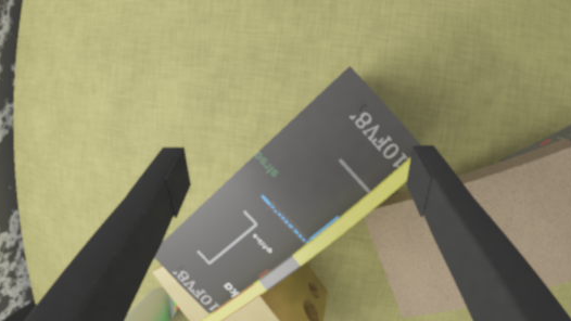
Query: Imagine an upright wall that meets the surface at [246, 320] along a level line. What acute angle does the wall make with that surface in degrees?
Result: ~90 deg
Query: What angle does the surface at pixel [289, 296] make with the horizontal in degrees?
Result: ~90 deg
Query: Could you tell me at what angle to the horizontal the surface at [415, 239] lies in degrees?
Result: ~18 deg
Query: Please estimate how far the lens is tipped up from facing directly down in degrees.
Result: ~16 deg
